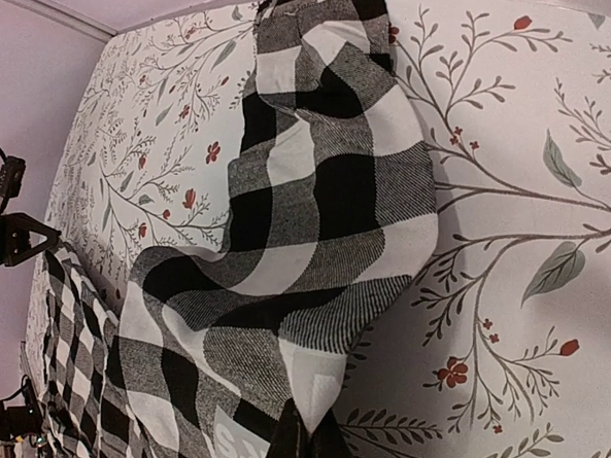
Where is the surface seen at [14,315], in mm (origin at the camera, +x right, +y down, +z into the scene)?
(-670, 198, 600)

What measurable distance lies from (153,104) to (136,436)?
32.1cm

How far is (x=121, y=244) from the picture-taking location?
320mm

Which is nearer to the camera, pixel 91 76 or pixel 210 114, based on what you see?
pixel 210 114

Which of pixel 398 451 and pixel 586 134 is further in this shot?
pixel 398 451

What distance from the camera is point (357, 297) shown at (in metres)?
0.120

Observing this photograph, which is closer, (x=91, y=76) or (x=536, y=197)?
(x=536, y=197)

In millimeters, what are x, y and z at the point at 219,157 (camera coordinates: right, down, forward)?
(-61, -51, 243)

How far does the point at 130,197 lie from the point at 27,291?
546mm

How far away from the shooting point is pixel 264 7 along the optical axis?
23.4 cm

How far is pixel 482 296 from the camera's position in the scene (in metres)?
0.132

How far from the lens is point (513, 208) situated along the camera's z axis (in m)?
0.129

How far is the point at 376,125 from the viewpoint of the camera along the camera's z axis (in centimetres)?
15.7

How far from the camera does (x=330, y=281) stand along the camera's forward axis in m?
0.140

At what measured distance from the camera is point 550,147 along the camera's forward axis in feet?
0.401

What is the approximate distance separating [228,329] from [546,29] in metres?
0.204

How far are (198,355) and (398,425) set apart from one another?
97 millimetres

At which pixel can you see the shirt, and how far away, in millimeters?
(312, 191), 168 millimeters
